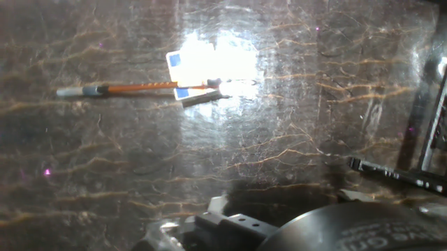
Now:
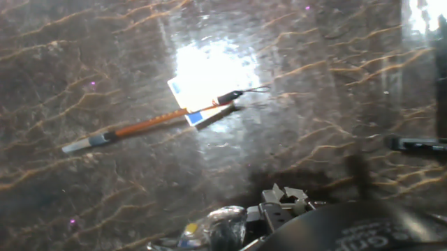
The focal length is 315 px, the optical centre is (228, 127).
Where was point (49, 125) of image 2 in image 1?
[50, 66]
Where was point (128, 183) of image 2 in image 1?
[107, 138]
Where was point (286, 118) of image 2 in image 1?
[265, 117]
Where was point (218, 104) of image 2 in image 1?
[206, 85]
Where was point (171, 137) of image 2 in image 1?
[157, 107]
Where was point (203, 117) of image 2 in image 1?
[189, 95]
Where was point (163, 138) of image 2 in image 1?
[150, 106]
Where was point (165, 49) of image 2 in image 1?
[174, 24]
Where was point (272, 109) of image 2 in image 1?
[255, 105]
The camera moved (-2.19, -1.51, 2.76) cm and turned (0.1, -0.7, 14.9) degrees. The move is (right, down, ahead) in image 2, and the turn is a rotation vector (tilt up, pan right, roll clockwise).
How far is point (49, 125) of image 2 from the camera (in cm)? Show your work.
In image 1: (50, 66)
Lens distortion: small
With the camera's turn undone = (50, 66) rotated by (-0.1, 0.7, -14.9) degrees = (46, 114)
Disparity in y = 114 - 125 = -11 px
Pixels from centre = 114 - 127 = -13 px
Depth = (focal length * move down - pixels from centre * move ahead) / disparity = (315 * (-1.51) - (-13) * 2.76) / (-11) = (-475.65 - (-35.88)) / (-11) = -439.77 / (-11) = 40.0 cm
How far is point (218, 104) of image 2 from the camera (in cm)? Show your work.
In image 1: (206, 85)
Lens distortion: small
With the camera's turn undone = (206, 85) rotated by (-0.1, 0.7, -14.9) degrees = (200, 92)
Disparity in x = 200 - 218 = -18 px
Pixels from centre = 200 - 228 = -28 px
Depth = (focal length * move right - pixels from centre * move ahead) / disparity = (315 * (-2.19) - (-28) * 2.76) / (-18) = (-689.85 - (-77.28)) / (-18) = -612.57 / (-18) = 34.0 cm
